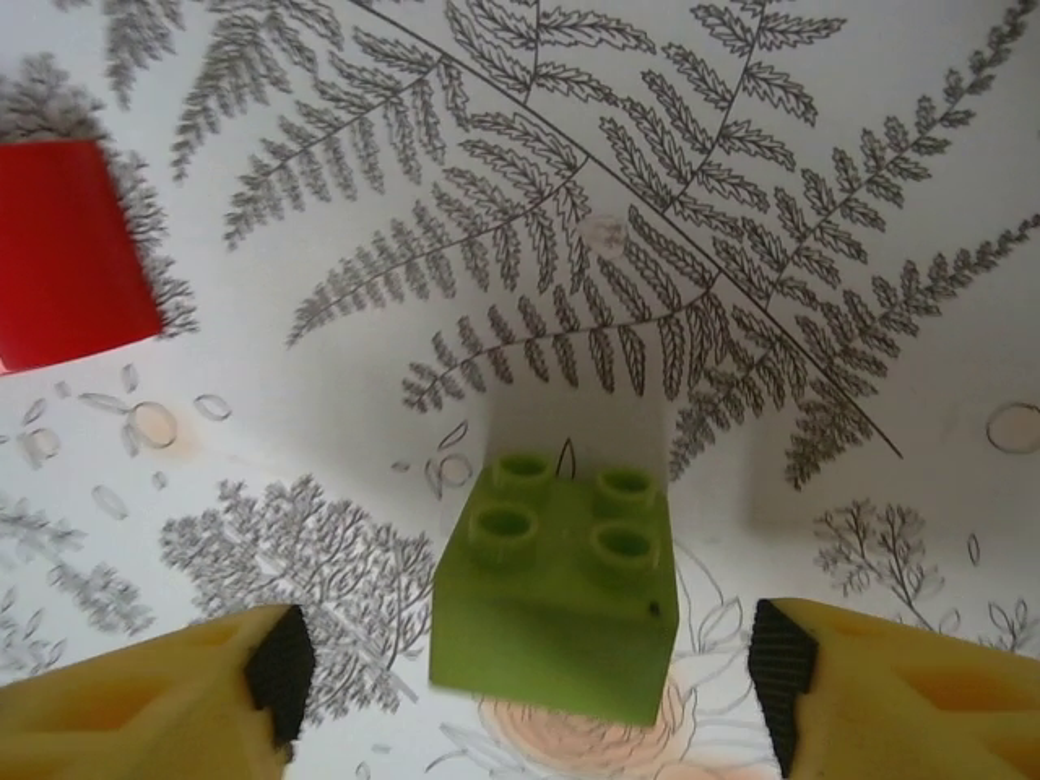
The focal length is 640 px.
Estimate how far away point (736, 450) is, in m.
0.101
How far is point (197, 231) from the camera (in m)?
0.102
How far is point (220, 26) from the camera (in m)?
0.090
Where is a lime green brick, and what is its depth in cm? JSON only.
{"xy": [556, 606], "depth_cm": 7.8}
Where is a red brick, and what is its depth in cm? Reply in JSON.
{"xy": [65, 251], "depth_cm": 9.5}
